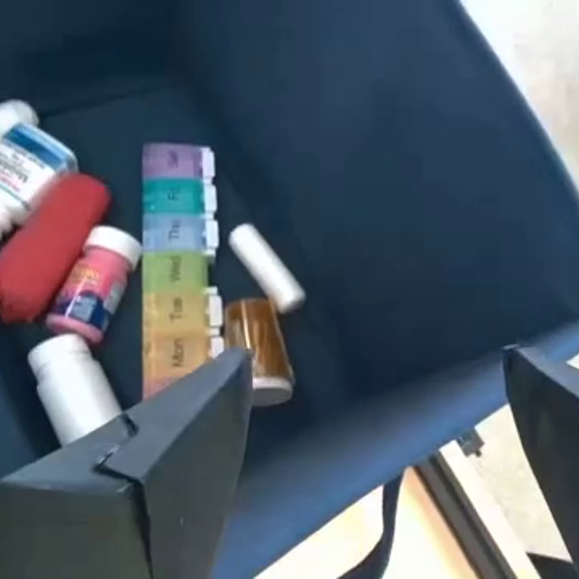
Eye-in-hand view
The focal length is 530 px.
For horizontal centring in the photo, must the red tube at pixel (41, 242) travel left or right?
Right
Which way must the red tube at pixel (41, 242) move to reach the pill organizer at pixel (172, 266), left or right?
Right
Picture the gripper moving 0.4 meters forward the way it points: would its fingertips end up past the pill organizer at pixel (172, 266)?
Yes
